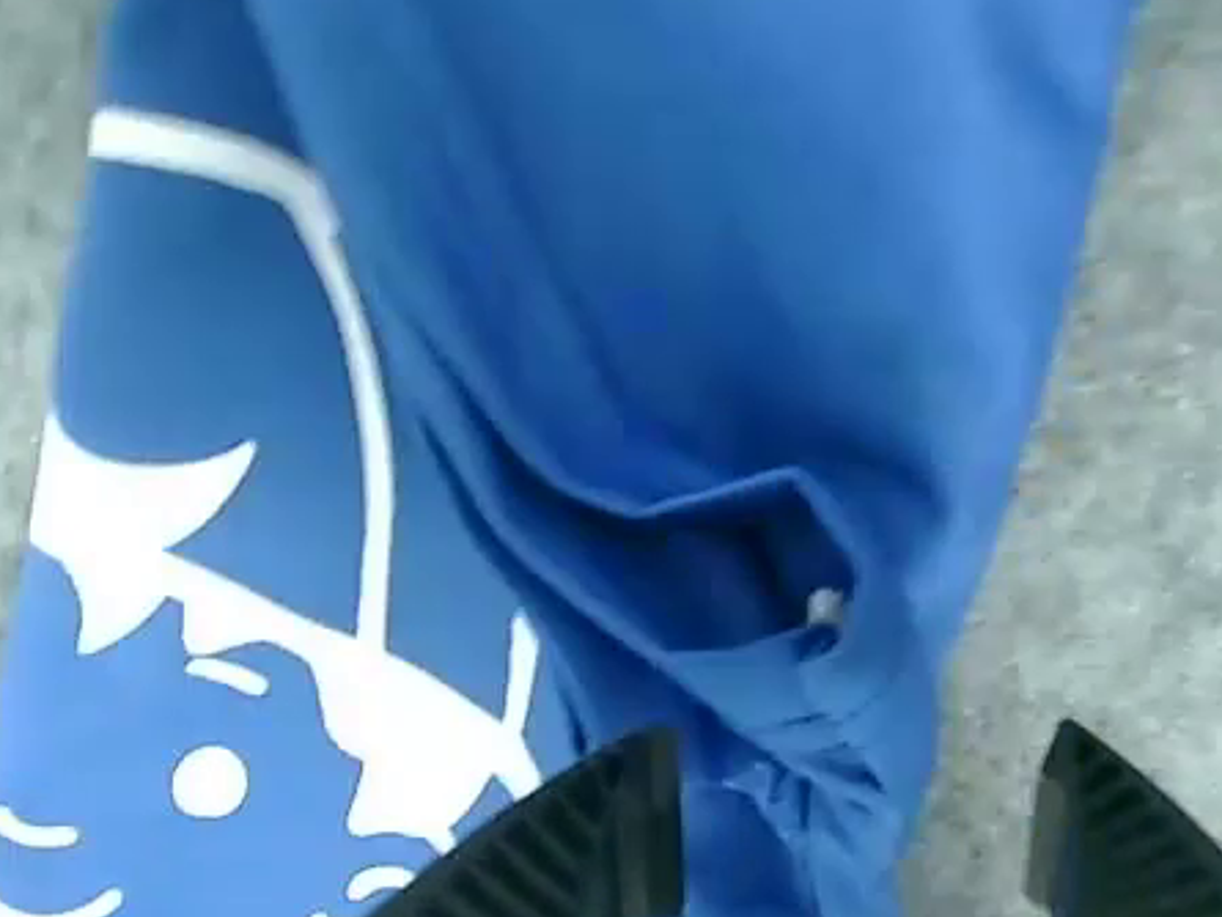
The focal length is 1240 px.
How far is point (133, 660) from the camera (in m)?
0.165
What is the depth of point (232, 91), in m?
0.141
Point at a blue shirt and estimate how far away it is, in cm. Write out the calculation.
Location: (704, 306)
Edges: (40, 468), (959, 619)
Size in pixels = sqrt((959 - 40)^2 + (619 - 468)^2) = 931 px
Physical size ≈ 11.5 cm
Distance = focal length * physical size / size in pixels = 1240 * 11.5 / 931 = 15.3 cm
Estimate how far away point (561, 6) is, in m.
0.137
